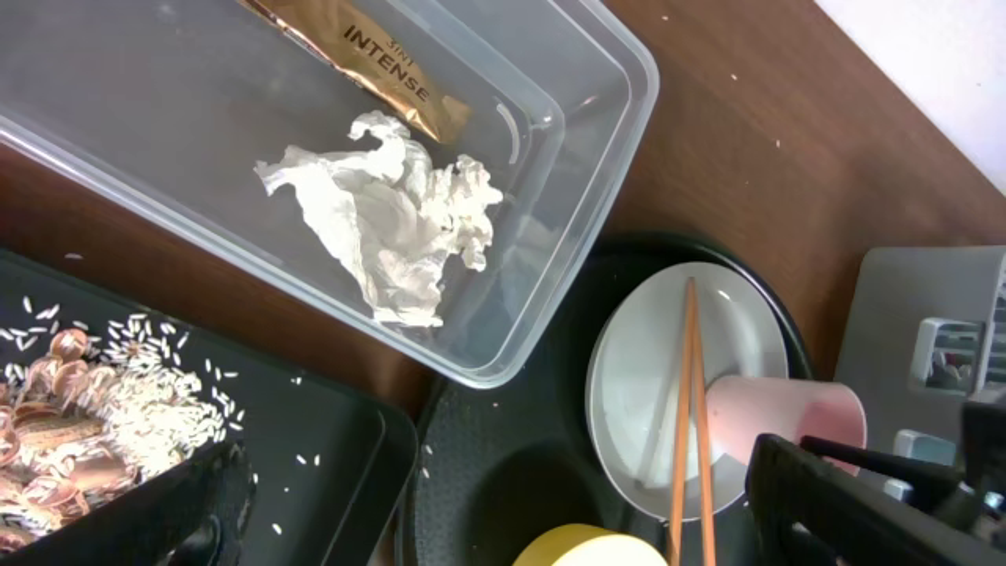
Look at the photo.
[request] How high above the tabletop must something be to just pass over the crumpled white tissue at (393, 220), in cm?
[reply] About 6.2 centimeters.
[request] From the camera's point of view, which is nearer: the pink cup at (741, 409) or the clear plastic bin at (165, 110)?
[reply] The clear plastic bin.
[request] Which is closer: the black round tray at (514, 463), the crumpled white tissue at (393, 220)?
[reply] The crumpled white tissue.
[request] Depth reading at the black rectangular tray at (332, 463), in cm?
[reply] About 28.4 centimeters.
